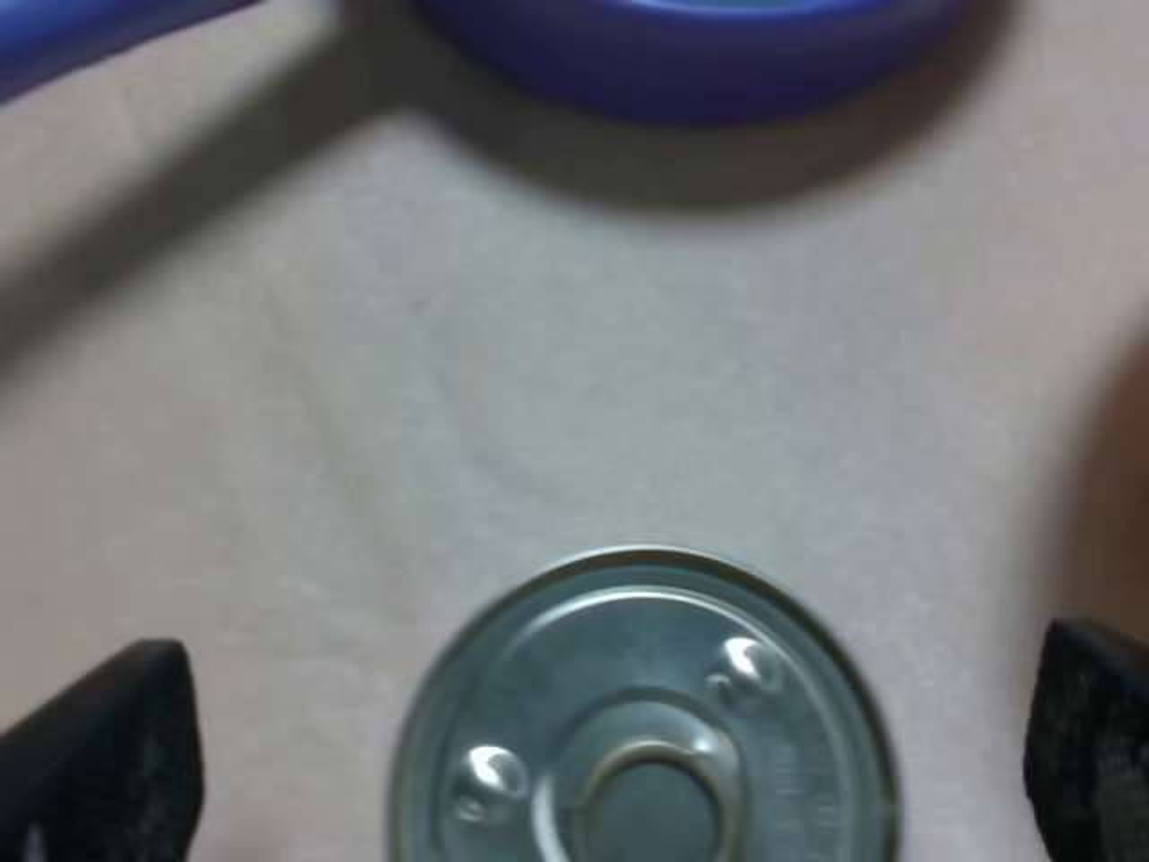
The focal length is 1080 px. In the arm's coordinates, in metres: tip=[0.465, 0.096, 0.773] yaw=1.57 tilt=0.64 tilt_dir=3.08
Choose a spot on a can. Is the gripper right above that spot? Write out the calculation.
Can: at (645, 710)
Going straight down, the gripper lands at: (601, 715)
Error right in the image ≈ 0.005 m
Error up in the image ≈ 0.000 m
Image right, in the arm's axes = (cos(yaw), sin(yaw)) = (cos(1.57), sin(1.57)) = (0.001, 1.000)
Image up, in the arm's axes = (-sin(yaw), cos(yaw)) = (-1.000, 0.001)
Move = error right × image right + error up × image up = 0.005 × (0.001, 1.000) + 0.000 × (-1.000, 0.001) = (0.000, 0.005) m
New position = tip + move = (0.465, 0.096) + (0.000, 0.005) = (0.465, 0.101) m
Length of the move = √(0.000² + 0.005²) = 0.005 m
Lined up (within 0.02 m)? 0.005 < 0.02, so yes
